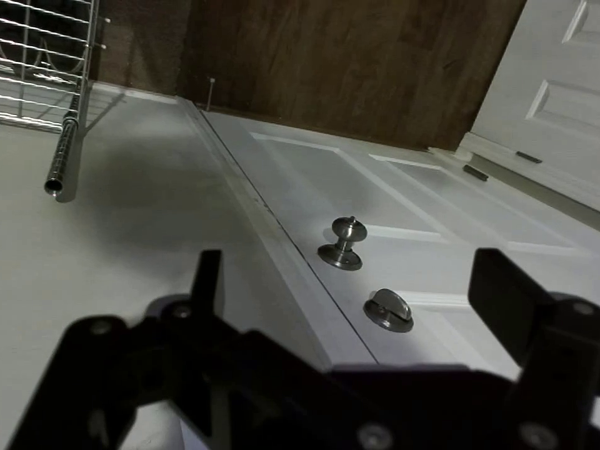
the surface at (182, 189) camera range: 31.5 in.
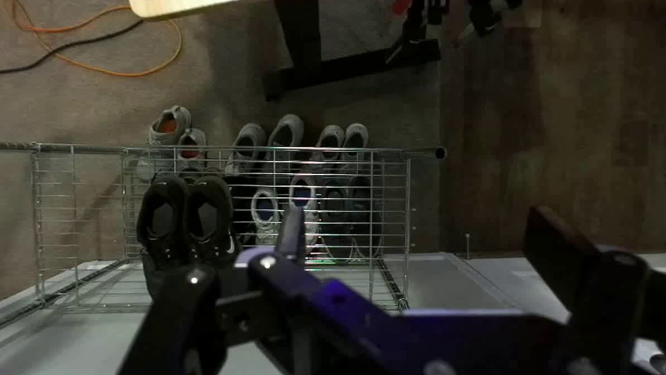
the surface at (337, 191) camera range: 58.3 in.
